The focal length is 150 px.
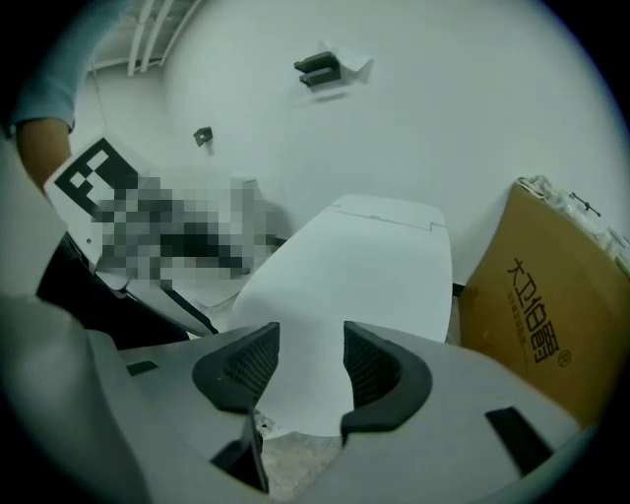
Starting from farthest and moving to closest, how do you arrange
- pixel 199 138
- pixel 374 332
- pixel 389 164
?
pixel 199 138
pixel 389 164
pixel 374 332

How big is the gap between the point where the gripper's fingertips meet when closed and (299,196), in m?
0.823

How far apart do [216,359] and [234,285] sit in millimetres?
922

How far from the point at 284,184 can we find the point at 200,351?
3.002 feet

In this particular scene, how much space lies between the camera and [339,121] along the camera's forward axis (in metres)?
0.523

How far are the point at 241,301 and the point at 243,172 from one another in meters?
1.025

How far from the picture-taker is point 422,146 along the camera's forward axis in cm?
42.4

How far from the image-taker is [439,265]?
0.267 m

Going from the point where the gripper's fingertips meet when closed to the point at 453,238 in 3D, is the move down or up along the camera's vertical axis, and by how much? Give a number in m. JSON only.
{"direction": "up", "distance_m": 0.103}

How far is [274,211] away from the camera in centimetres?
101.6

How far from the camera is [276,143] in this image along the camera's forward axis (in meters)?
0.718

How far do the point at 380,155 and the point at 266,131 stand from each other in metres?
0.641

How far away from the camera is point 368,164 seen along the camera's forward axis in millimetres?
572

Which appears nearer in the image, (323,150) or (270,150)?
(323,150)

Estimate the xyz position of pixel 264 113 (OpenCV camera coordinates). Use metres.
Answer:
(-0.279, -0.763, 0.641)

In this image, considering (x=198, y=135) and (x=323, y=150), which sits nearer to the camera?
(x=323, y=150)

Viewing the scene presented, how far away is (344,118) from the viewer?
19.99 inches

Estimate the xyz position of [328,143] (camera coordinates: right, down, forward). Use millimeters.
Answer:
(65, -490, 601)

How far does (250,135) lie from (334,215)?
80.8 cm

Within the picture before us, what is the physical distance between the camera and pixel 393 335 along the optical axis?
68 millimetres

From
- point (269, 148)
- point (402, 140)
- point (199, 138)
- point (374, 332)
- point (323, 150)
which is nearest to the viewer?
point (374, 332)

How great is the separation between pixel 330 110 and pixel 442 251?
0.691 meters

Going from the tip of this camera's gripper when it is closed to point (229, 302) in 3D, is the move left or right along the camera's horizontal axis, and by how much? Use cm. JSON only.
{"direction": "left", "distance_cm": 50.6}

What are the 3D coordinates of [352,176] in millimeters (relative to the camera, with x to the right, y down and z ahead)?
(178, -336, 636)

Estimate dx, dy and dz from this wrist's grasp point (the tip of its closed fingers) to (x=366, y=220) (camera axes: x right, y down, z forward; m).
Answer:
(0.166, -0.140, 0.327)

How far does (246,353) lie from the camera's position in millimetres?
69

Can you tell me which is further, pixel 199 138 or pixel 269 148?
pixel 199 138
